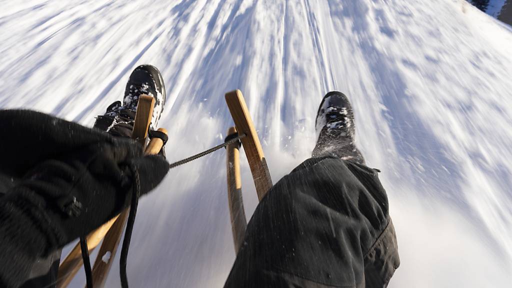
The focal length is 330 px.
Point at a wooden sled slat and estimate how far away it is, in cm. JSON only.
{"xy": [235, 192], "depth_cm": 77.1}
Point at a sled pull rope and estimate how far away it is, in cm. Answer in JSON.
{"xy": [208, 151], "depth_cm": 65.9}
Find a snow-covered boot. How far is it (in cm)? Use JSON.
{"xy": [336, 129], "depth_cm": 95.0}
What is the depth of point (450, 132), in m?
1.034
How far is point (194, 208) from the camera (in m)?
0.820
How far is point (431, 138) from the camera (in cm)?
101.1
